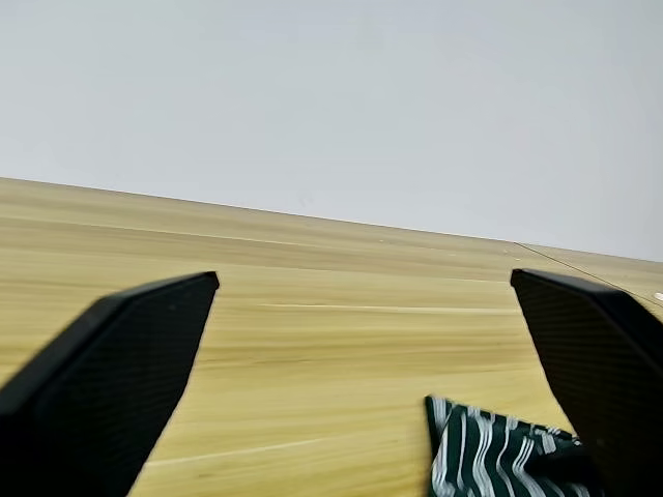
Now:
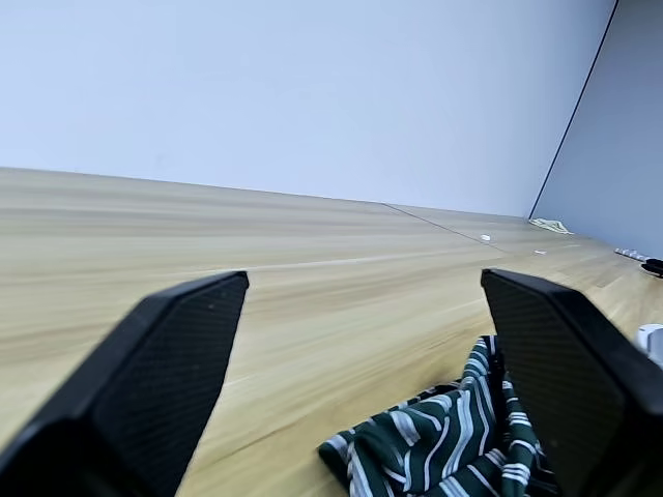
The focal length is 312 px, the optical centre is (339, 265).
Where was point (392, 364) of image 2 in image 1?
hidden
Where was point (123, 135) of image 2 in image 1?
[275, 172]
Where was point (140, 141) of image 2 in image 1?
[287, 177]
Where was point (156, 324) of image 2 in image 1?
on the gripper
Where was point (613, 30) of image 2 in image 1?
out of view
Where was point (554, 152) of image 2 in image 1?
out of view
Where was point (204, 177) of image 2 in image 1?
[336, 209]
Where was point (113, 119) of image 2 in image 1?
[269, 159]
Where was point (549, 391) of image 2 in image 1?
on the gripper
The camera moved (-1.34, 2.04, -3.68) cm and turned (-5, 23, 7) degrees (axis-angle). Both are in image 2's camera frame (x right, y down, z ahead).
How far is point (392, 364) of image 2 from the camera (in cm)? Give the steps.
Match in image 1: hidden, so can't triangulate
Depth ≈ 26.4 cm
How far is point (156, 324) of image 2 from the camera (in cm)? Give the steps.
Match in image 1: it moves with the camera, so can't triangulate
Depth ≈ 5.5 cm
